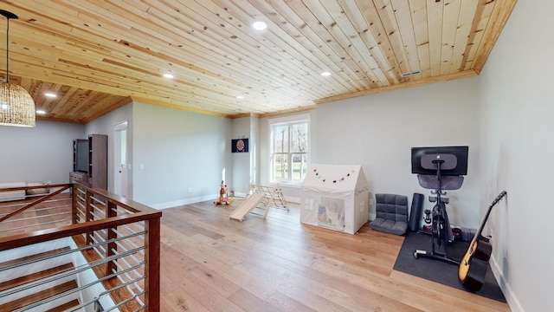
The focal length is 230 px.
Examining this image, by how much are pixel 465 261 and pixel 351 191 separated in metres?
1.62

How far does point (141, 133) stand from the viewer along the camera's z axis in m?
4.93

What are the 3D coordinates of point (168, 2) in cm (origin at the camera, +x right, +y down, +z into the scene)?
(-89, -126, 186)

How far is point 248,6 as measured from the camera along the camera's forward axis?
1.93 m

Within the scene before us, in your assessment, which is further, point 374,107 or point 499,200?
point 374,107

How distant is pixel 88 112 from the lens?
21.1 feet

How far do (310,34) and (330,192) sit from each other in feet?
8.15

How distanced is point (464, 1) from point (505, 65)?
845mm

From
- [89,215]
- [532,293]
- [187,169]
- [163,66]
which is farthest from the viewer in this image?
[187,169]

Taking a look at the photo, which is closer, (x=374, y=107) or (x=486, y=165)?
(x=486, y=165)

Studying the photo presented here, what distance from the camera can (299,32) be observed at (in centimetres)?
234

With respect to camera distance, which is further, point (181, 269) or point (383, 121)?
point (383, 121)

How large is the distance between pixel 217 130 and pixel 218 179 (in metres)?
1.46

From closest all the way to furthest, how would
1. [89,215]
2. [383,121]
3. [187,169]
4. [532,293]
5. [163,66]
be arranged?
[532,293]
[89,215]
[163,66]
[383,121]
[187,169]

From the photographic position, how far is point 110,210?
6.70 ft

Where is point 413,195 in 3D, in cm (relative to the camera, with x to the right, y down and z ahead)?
(237, 69, 394)

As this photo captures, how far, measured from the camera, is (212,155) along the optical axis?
21.4 feet

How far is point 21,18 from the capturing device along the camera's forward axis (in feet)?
6.70

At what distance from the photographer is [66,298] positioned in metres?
2.95

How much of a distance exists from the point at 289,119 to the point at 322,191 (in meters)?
2.86

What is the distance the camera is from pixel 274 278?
2373mm

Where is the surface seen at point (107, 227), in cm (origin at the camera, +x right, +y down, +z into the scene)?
(-98, 41, 132)

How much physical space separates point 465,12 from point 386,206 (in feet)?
10.1
